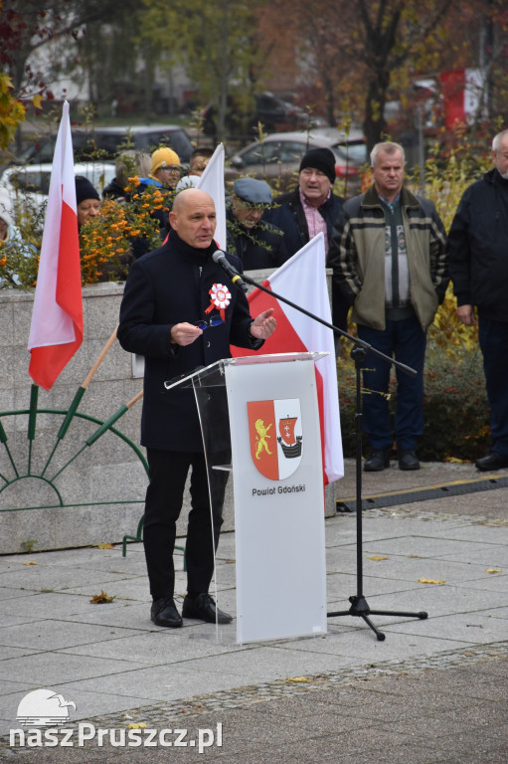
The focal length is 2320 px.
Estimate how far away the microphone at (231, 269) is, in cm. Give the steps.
Opposite edges: (214, 251), (247, 290)
Actual span across the view ≈ 22.6 cm
Apparent span = √((247 − 214)² + (290 − 251)²) = 51 px
Depth = focal length × actual span / apparent span = 2320 × 22.6 / 51 = 1028.1 cm
